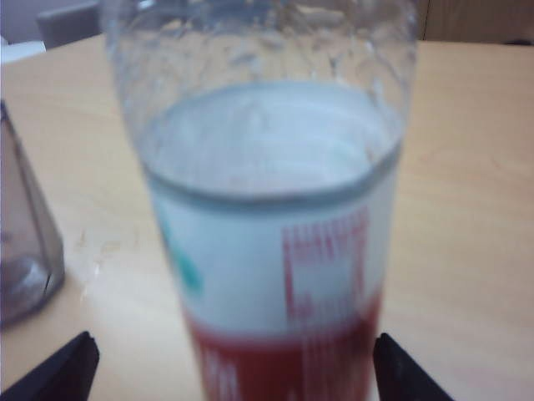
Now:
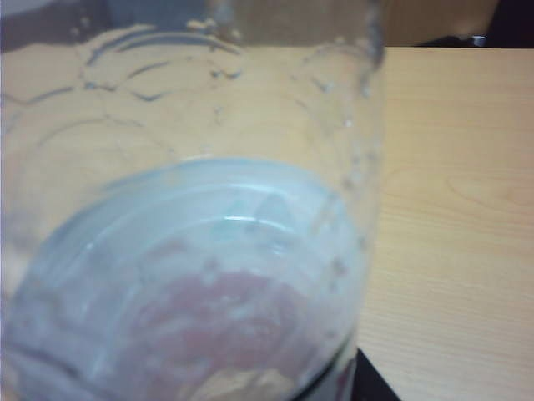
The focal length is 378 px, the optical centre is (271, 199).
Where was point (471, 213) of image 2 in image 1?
[513, 187]
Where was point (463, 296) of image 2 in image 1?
[494, 249]
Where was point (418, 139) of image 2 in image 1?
[470, 125]
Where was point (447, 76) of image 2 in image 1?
[508, 73]
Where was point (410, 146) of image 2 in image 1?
[461, 130]
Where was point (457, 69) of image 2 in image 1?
[520, 67]
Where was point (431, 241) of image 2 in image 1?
[470, 206]
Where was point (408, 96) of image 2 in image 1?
[466, 88]
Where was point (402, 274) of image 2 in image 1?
[438, 228]
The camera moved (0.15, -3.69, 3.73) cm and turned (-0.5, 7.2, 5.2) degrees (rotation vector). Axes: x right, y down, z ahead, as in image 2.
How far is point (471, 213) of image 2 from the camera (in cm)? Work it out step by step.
Same point in image 1: (513, 187)
Lens distortion: small
Corrected for the turn = (513, 187) rotated by (0.5, -7.2, -5.2) degrees = (449, 166)
Disparity in y = 166 − 213 = -47 px
Pixels from centre = 166 − 199 = -33 px
Depth = (focal length × move down − pixels from centre × move ahead) ÷ disparity = (378 × (-3.69) − (-33) × 3.73) ÷ (-47) = (-1394.82 − (-123.09)) ÷ (-47) = -1271.73 ÷ (-47) = 27.1 cm
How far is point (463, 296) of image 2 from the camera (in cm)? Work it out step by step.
Same point in image 1: (494, 249)
Lens distortion: small
Corrected for the turn = (494, 249) rotated by (0.5, -7.2, -5.2) degrees = (437, 226)
Disparity in y = 226 − 296 = -70 px
Pixels from centre = 226 − 199 = 27 px
Depth = (focal length × move down − pixels from centre × move ahead) ÷ disparity = (378 × (-3.69) − 27 × 3.73) ÷ (-70) = (-1394.82 − 100.71) ÷ (-70) = -1495.53 ÷ (-70) = 21.4 cm
